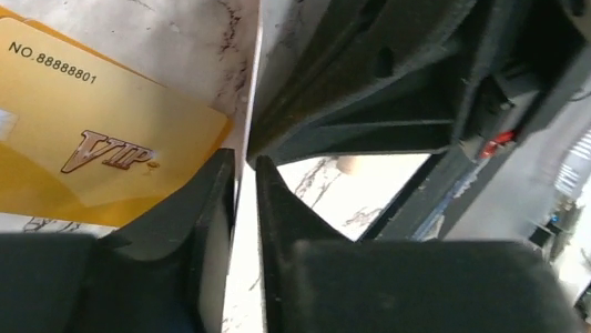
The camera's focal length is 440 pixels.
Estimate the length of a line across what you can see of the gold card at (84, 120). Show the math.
Actual size ≈ 5.4 cm
Opposite edges: (40, 216), (111, 63)
Size in the image = √((111 - 40)² + (216 - 63)²) = 169 px
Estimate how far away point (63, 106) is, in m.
0.124
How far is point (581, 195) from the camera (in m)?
0.620
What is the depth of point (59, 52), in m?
0.116
